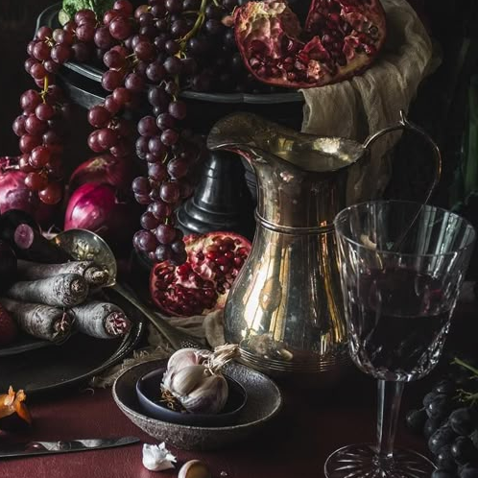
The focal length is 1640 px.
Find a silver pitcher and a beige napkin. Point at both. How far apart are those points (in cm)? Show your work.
Silver pitcher: at (294, 245), depth ~ 123.6 cm
Beige napkin: at (374, 95), depth ~ 129.6 cm
Gap in the image plane ~ 13.4 cm
Depth gap = 129.6 - 123.6 = 6.0 cm
Total distance = sqrt(gap in the image plane**2 + depth gap**2) = sqrt(13.4**2 + 6.0**2) = 14.7 cm
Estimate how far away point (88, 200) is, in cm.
148.9
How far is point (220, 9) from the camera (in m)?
1.344
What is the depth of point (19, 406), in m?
1.191
